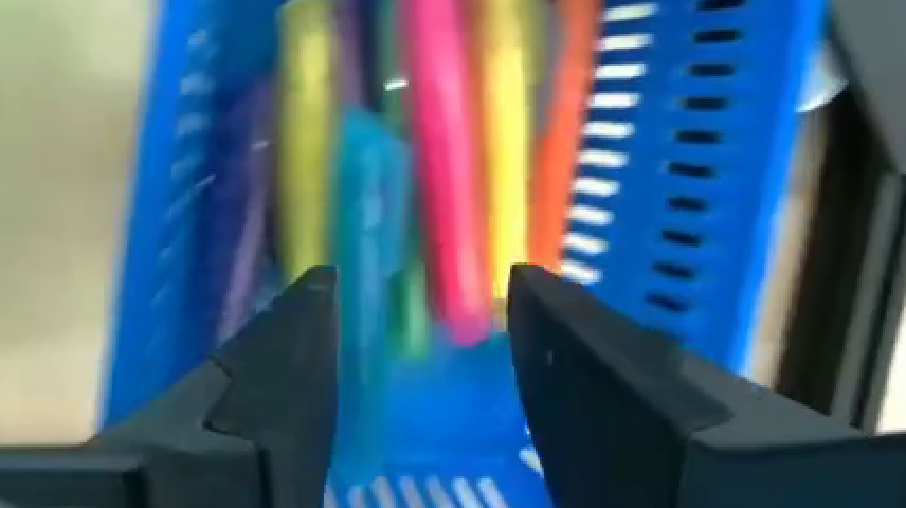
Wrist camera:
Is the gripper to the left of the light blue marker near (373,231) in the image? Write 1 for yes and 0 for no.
0
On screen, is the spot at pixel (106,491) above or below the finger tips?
The spot at pixel (106,491) appears below the finger tips in the photo.
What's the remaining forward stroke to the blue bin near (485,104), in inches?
Close to 1.8 inches.
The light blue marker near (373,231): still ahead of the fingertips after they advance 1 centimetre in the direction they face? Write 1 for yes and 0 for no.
1
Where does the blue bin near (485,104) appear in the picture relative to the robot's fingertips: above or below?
In the picture, the blue bin near (485,104) is above the robot's fingertips.
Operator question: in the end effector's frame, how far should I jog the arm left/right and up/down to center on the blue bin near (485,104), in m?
Go 0.014 metres right and 0.020 metres up.
